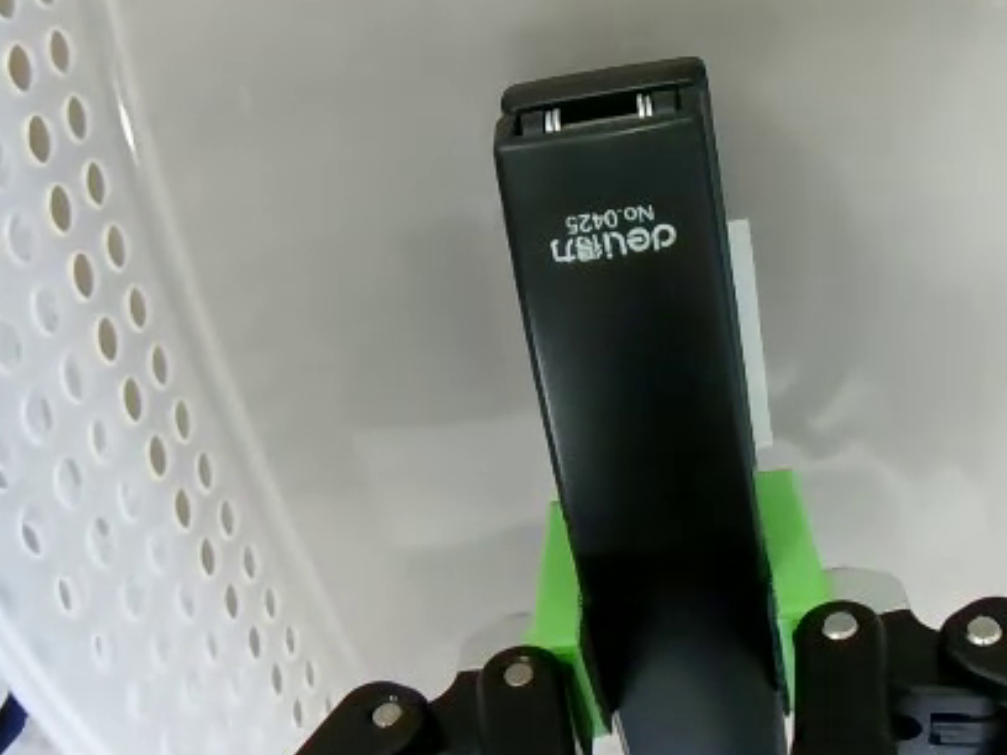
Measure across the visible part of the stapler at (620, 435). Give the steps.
Real span ≈ 2.9 cm
Edges: (550, 445), (750, 417)
Span in pixels = √((750 − 550)² + (445 − 417)²) = 202 px
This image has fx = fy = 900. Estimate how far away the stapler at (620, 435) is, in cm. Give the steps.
Depth = focal length × real span / span in pixels = 900 × 2.9 / 202 = 12.9 cm
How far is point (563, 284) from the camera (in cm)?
12.3
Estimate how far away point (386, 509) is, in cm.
18.2
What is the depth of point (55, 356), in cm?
12.4
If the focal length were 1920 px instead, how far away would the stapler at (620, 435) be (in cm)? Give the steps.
Depth = focal length × real span / span in pixels = 1920 × 2.9 / 202 = 27.6 cm
